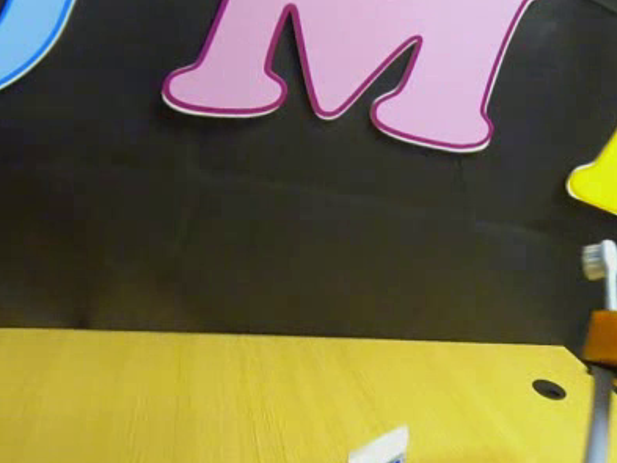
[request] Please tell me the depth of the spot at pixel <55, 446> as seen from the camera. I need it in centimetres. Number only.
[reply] 37.0
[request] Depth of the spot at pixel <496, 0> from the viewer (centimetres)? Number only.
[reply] 44.9
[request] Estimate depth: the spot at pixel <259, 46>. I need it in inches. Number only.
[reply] 17.2
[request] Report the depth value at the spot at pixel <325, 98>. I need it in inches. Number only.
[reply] 18.5
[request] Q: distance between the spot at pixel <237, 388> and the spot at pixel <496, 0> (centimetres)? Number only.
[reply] 53.6
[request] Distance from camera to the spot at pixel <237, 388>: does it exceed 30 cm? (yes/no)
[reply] Yes.
